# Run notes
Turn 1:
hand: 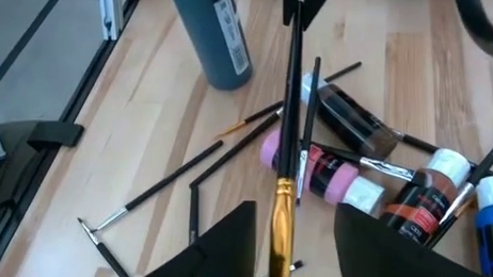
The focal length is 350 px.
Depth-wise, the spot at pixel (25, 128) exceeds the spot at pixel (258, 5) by 27.5 centimetres.
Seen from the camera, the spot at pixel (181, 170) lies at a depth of 31.9 centimetres.
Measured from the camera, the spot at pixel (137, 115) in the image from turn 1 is 37.3 centimetres away.
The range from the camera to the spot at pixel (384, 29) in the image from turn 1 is 36.7 centimetres.
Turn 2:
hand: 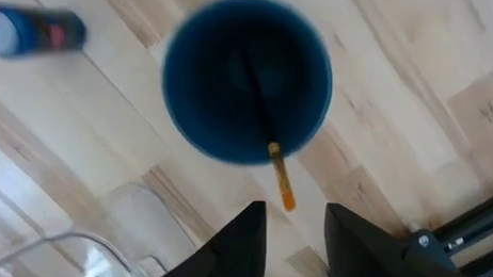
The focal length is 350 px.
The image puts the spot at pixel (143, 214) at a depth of 34.7 centimetres.
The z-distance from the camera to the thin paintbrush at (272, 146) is 18.3 centimetres.
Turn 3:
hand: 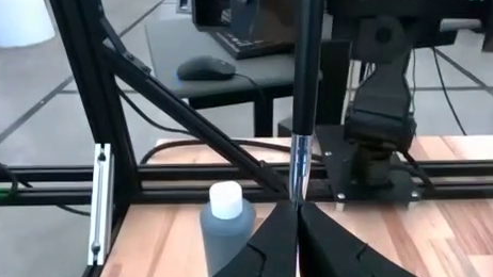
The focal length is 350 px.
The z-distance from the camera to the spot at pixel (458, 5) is 14.3 centimetres.
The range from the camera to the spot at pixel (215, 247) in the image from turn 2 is 7.3 centimetres.
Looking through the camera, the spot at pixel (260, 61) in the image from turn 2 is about 28.3 centimetres away.
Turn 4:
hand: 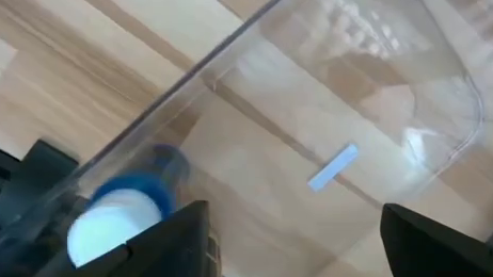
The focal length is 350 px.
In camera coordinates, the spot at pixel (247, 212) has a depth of 22.8 centimetres.
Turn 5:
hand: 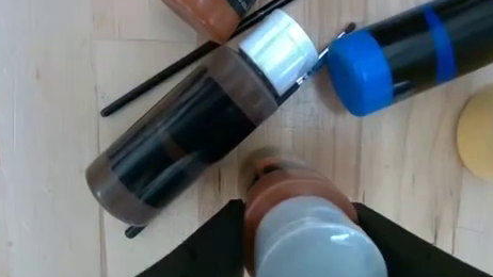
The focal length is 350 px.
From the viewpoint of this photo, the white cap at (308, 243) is 6.5 centimetres away.
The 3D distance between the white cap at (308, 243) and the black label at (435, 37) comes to 10.4 centimetres.
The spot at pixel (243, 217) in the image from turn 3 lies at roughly 29.2 centimetres from the camera.
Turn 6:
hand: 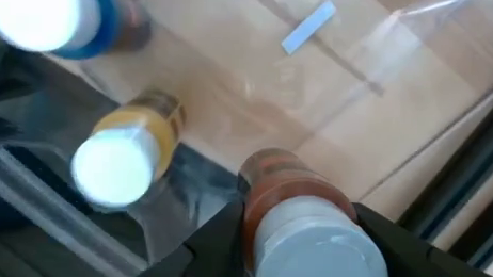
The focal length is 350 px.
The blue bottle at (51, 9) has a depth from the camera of 10.8 centimetres.
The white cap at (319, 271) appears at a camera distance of 6.4 centimetres.
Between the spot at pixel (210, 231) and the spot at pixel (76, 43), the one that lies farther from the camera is the spot at pixel (76, 43).
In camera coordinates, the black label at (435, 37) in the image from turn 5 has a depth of 12.9 centimetres.
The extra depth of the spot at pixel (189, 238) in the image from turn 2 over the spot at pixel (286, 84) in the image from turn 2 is 6.7 centimetres.
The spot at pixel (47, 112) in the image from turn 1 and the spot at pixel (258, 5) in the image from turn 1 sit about 152.5 centimetres from each other.
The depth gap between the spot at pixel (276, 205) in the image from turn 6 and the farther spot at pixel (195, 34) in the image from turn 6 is 12.9 centimetres.
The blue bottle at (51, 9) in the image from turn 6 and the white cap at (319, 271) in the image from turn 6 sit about 10.6 centimetres from each other.
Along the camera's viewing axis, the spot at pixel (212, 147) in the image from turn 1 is 32.6 centimetres out.
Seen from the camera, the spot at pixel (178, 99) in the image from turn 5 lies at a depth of 13.0 centimetres.
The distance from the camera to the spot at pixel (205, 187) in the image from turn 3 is 52.1 centimetres.
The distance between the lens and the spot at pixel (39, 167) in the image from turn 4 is 20.1 centimetres.
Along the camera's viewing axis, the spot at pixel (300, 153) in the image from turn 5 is 16.2 centimetres out.
